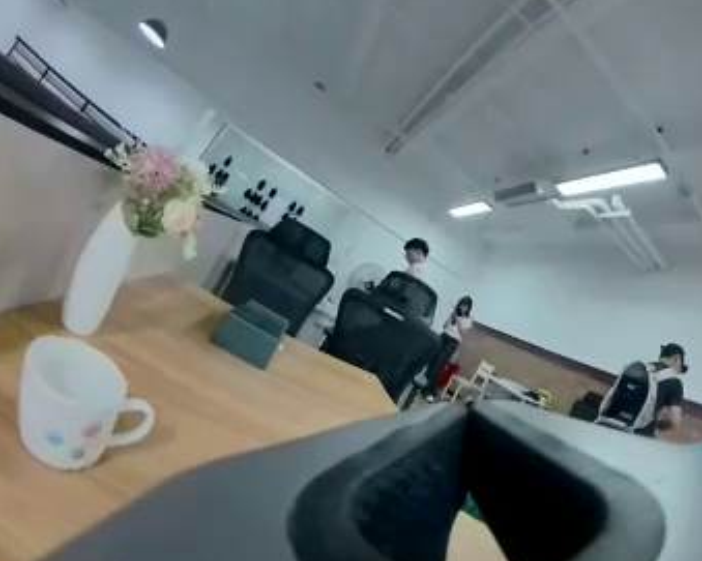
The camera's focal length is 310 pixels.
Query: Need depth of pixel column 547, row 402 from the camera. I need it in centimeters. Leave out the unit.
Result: 317.9
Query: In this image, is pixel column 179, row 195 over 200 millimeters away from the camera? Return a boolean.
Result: true
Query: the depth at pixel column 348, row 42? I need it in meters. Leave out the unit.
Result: 3.477
